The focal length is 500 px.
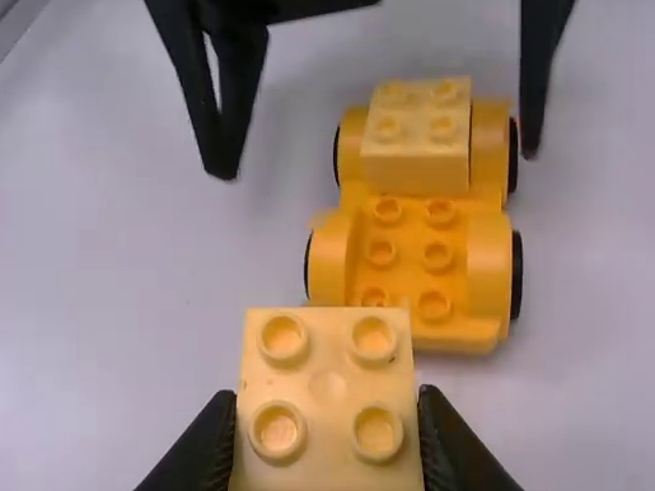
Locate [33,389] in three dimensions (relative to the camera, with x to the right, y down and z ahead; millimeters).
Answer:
(-104, 51, 175)

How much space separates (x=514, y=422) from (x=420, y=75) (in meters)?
0.156

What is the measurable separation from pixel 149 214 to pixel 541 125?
0.157m

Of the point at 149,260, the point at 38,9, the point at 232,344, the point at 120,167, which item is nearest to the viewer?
the point at 232,344

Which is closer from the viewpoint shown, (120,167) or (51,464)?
(51,464)

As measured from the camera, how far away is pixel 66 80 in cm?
29.5

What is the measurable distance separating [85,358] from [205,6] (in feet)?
0.426

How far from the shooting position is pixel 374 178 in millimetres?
157

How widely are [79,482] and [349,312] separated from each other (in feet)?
0.373

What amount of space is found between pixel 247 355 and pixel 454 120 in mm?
95

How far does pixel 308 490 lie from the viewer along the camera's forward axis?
81 millimetres

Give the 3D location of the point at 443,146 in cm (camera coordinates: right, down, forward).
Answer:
(3.4, -2.9, 14.6)

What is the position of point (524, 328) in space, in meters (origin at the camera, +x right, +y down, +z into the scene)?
(0.059, 0.025, 0.150)

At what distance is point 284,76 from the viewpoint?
0.250 metres

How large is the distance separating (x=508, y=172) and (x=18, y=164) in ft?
0.788

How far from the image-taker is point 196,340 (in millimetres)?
172

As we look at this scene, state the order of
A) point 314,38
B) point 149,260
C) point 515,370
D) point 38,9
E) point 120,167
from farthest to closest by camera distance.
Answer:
point 38,9 → point 314,38 → point 120,167 → point 149,260 → point 515,370

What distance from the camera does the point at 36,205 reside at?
23.4 cm

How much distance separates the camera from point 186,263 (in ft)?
0.634

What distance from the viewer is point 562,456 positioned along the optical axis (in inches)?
5.05

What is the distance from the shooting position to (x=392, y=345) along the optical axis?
9.1cm

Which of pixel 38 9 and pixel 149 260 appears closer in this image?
pixel 149 260

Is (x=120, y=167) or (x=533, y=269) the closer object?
(x=533, y=269)
